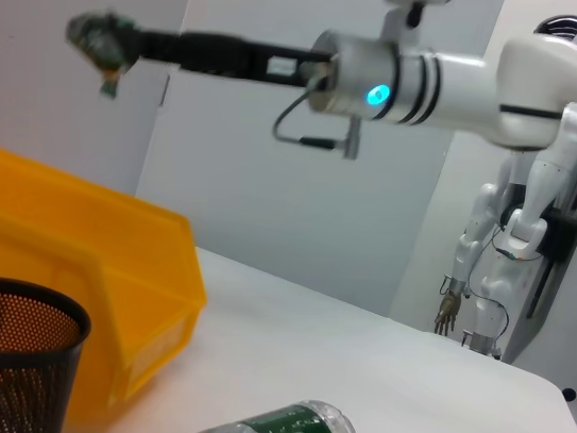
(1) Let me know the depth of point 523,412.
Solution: About 66.8cm
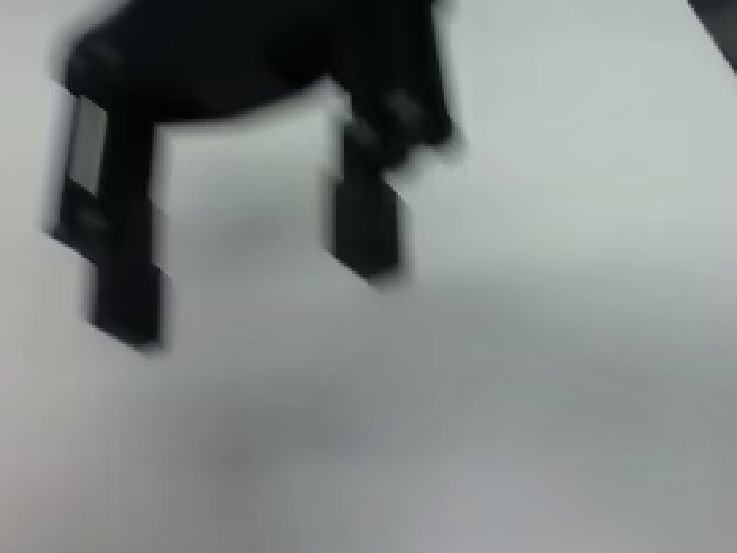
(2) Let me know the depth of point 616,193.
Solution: About 58.3cm
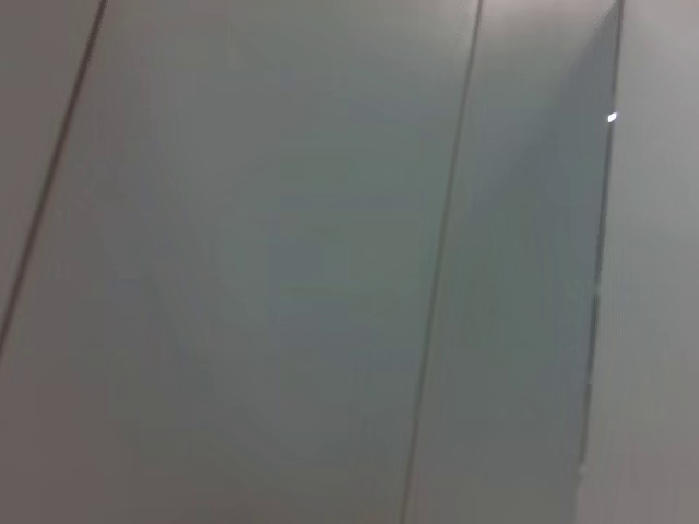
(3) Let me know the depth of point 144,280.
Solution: About 45.7cm
